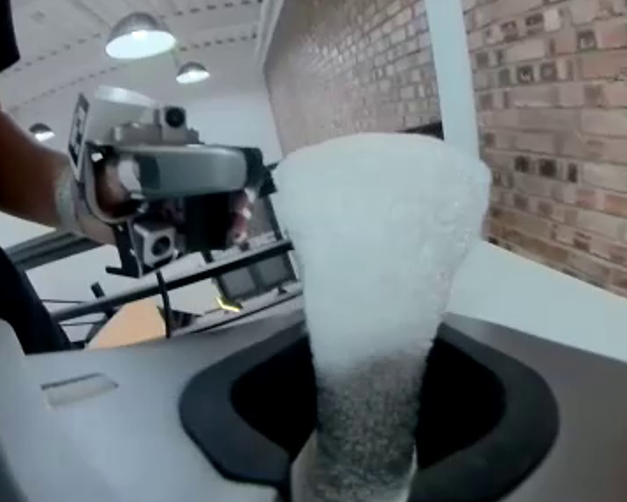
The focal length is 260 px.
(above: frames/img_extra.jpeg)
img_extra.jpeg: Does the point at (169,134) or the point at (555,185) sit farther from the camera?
The farther one is the point at (555,185).
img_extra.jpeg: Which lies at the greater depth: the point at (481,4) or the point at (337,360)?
The point at (481,4) is farther.
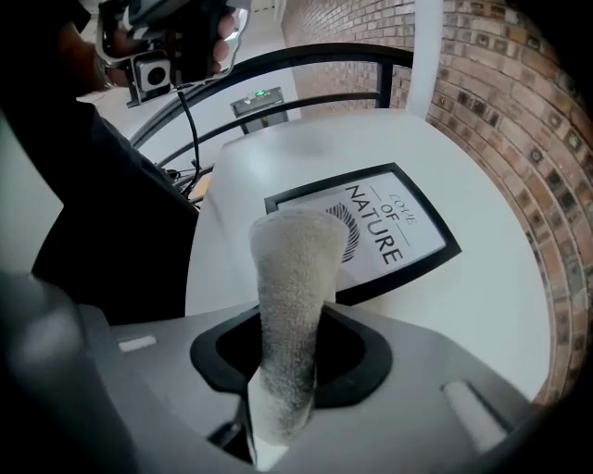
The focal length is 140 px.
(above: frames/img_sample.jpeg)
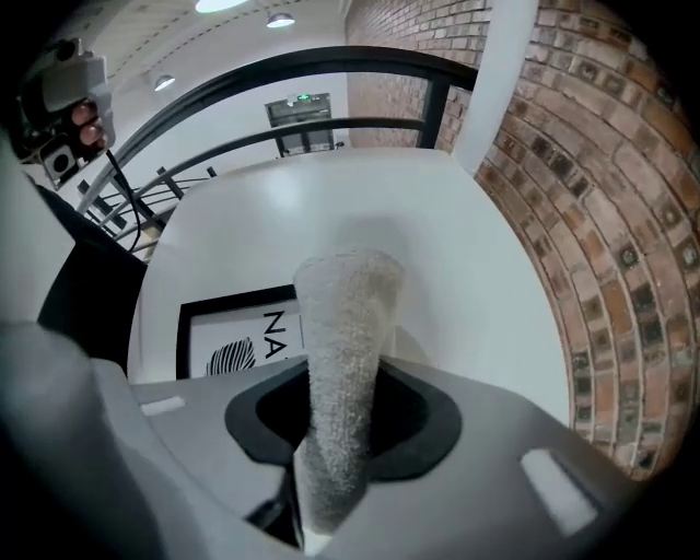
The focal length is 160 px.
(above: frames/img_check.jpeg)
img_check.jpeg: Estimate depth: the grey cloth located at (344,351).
I'd estimate 7.7 centimeters.
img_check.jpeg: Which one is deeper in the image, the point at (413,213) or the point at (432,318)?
I'd go with the point at (413,213).
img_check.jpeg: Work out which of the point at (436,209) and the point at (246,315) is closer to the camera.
The point at (246,315) is the nearer one.
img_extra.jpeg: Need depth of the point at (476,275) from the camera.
Approximately 41.8 centimeters.
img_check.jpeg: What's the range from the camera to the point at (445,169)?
It's 24.9 centimeters away.
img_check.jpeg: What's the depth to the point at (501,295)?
Somewhere near 14.7 centimeters.
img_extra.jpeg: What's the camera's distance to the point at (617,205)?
The camera is 32.1 centimeters from the point at (617,205).
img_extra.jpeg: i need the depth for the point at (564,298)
I'd estimate 29.0 centimeters.
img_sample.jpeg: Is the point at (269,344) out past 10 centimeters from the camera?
No
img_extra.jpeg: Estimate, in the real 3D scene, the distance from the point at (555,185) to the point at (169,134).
About 73.4 centimeters, straight-line.
